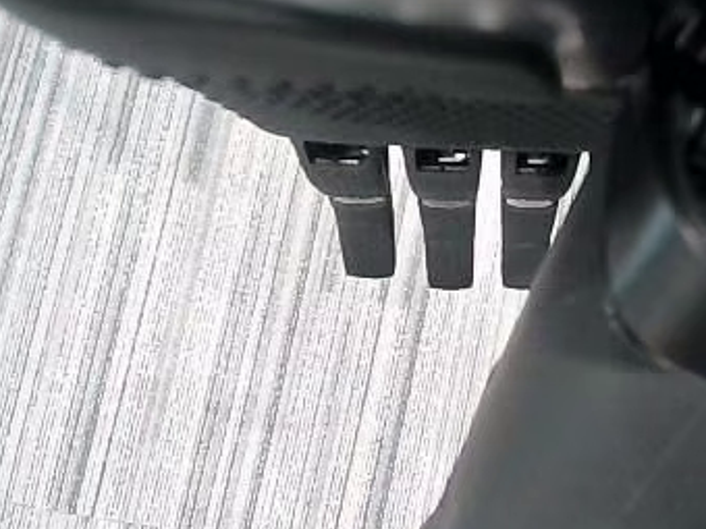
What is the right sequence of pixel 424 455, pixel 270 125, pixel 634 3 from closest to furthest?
pixel 634 3
pixel 270 125
pixel 424 455

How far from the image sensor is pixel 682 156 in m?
0.058

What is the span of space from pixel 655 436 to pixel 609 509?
1.4cm

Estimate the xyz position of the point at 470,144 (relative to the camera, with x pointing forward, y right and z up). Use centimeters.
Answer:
(7.6, 1.4, 1.4)

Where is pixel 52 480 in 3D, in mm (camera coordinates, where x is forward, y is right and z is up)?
(595, -252, -189)

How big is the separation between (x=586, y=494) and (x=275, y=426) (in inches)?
20.57

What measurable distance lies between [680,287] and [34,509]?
2.128 feet

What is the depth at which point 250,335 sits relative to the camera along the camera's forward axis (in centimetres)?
59.4

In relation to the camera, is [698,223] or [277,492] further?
[277,492]

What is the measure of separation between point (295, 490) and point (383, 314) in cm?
17.4

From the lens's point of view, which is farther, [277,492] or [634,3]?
[277,492]

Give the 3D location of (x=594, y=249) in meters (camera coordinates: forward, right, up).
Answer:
(0.066, 0.026, 0.002)

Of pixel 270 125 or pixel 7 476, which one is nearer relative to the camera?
pixel 270 125

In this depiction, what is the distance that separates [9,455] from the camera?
60.5 cm

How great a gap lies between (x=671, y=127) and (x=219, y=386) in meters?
0.564

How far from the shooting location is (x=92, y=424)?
60.0cm

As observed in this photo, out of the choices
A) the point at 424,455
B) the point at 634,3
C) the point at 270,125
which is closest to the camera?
the point at 634,3

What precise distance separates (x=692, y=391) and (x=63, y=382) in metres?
0.624

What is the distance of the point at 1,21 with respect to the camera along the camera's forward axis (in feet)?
2.265

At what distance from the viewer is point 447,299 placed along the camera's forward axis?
0.574 meters

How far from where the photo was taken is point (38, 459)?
0.601 m

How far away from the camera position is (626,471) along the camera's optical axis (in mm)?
69

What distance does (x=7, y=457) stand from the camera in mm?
605
